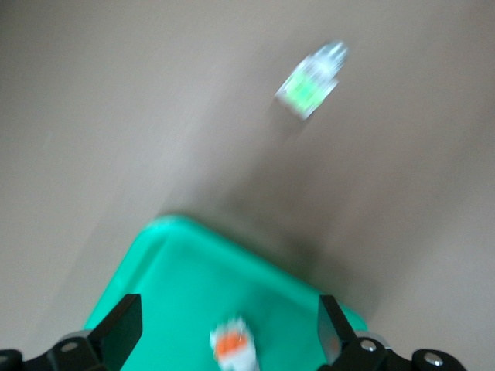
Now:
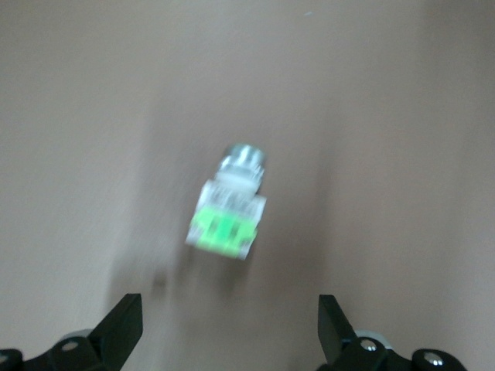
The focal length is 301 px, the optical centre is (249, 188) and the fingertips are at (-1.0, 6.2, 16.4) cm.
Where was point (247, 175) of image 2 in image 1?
[334, 61]
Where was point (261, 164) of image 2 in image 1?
[344, 58]
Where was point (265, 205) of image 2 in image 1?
[336, 86]
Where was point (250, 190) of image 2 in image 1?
[331, 72]
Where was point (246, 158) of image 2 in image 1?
[337, 50]
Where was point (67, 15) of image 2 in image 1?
out of view
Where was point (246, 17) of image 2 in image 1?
out of view
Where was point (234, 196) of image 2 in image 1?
[320, 73]
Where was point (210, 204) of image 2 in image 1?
[304, 72]
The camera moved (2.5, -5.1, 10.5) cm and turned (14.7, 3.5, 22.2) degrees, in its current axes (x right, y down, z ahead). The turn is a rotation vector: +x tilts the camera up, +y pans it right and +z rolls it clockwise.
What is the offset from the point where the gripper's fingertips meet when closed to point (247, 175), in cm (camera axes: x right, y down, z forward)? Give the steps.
In image 1: (334, 61)
Lens distortion: small
With the camera's turn undone = (334, 61) rotated by (-14.7, -3.5, -22.2) degrees = (274, 127)
Disparity in y = 127 - 175 = -48 px
Pixels from centre = 127 - 188 = -61 px
Depth = (focal length × move down - pixels from centre × move ahead) / disparity = (301 × (-5.1) - (-61) × 10.5) / (-48) = (-1535.1 - (-640.5)) / (-48) = -894.6 / (-48) = 18.6 cm
Right of the camera = (x - centre x) × depth / focal length = (247 - 249) × 18.6 / 301 = -0.1 cm
Down from the camera = (y - centre y) × depth / focal length = (175 - 188) × 18.6 / 301 = -0.8 cm
From the fingertips = (right, down, depth) - fingertips = (-0.1, -0.8, 18.6) - (-1.0, 6.2, 16.4) = (0.9, -7.0, 2.2) cm
Between the fingers? no
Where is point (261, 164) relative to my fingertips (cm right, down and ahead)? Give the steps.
In image 1: (344, 58)
Lens distortion: small
With the camera's turn undone = (344, 58) rotated by (-14.7, -3.5, -22.2) degrees = (281, 122)
Disparity in y = 122 - 164 = -42 px
Pixels from centre = 122 - 188 = -66 px
Depth = (focal length × move down - pixels from centre × move ahead) / disparity = (301 × (-5.1) - (-66) × 10.5) / (-42) = (-1535.1 - (-693)) / (-42) = -842.1 / (-42) = 20.1 cm
Right of the camera = (x - centre x) × depth / focal length = (261 - 249) × 20.1 / 301 = 0.8 cm
Down from the camera = (y - centre y) × depth / focal length = (164 - 188) × 20.1 / 301 = -1.6 cm
From the fingertips = (right, down, depth) - fingertips = (0.8, -1.6, 20.1) - (-1.0, 6.2, 16.4) = (1.8, -7.8, 3.7) cm
Between the fingers? no
